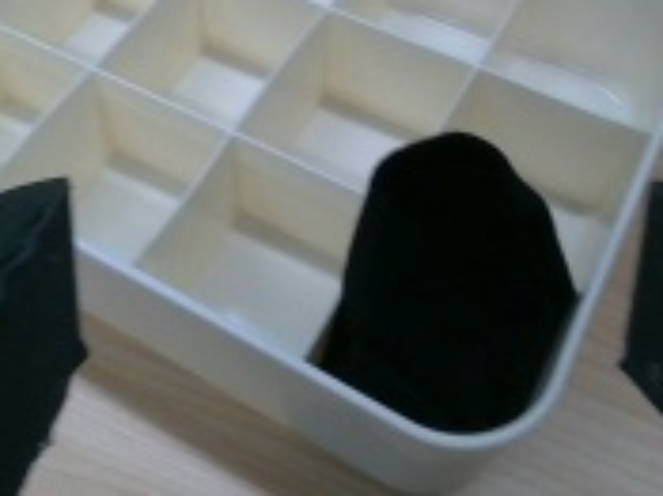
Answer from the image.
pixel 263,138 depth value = 0.283 meters
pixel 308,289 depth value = 0.283 meters
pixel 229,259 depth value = 0.288 meters
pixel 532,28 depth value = 0.326 meters
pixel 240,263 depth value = 0.288 meters
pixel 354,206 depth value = 0.254 meters
